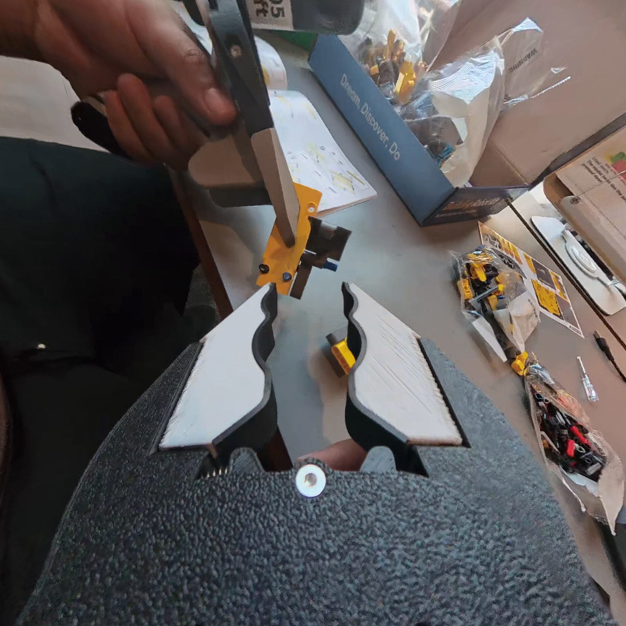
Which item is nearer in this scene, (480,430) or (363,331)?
(480,430)

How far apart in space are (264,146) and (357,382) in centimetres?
14.0

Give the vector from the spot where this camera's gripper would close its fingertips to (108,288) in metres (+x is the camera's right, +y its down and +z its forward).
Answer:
(-0.214, -0.012, 0.123)

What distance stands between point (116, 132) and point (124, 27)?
0.052 m

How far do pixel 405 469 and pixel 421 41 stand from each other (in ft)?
1.663

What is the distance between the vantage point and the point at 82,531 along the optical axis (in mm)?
48

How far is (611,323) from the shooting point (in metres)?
0.455

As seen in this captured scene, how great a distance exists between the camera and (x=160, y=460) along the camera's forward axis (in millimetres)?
58

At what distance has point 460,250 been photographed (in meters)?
0.345

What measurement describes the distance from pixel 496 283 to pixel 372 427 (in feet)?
1.051

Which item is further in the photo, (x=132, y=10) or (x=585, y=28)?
(x=585, y=28)

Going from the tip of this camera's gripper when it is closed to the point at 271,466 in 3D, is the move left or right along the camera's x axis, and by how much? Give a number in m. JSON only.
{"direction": "left", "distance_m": 0.024}

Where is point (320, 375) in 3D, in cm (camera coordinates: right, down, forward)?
(0.5, 4.3, 17.8)

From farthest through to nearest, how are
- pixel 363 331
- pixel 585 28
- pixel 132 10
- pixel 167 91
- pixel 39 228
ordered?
1. pixel 585 28
2. pixel 39 228
3. pixel 167 91
4. pixel 132 10
5. pixel 363 331

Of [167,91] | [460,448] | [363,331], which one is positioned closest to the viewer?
[460,448]

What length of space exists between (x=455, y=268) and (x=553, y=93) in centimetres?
35.6

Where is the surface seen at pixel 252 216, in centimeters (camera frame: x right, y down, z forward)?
(-5.0, -8.0, 21.9)

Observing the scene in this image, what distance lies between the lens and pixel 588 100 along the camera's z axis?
1.252ft

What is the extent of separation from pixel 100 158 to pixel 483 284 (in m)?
0.462

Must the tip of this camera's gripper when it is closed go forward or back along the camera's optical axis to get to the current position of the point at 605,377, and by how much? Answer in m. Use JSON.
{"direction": "forward", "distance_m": 0.201}

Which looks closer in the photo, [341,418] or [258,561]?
[258,561]

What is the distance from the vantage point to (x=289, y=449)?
0.149 metres

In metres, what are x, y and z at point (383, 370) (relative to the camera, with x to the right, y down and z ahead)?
(0.022, 0.018, 0.082)

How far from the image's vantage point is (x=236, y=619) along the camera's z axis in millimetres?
37

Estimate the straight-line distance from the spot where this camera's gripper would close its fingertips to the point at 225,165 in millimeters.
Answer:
92

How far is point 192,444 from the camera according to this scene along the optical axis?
0.062m

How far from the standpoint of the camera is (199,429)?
6.5 cm
